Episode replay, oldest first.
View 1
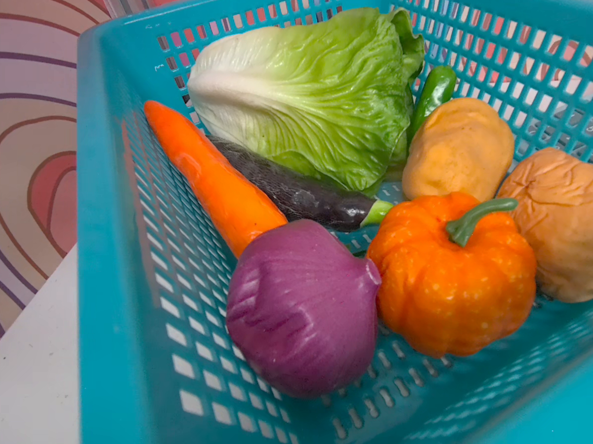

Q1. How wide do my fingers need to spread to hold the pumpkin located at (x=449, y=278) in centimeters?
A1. 7.0 centimetres

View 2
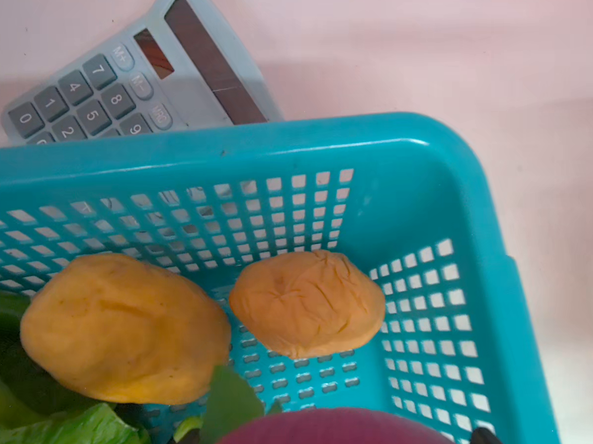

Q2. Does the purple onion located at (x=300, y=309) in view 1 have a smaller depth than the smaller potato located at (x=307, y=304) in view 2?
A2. Yes

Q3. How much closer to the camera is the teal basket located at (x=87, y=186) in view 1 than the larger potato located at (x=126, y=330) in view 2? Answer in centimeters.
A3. 2.1 centimetres

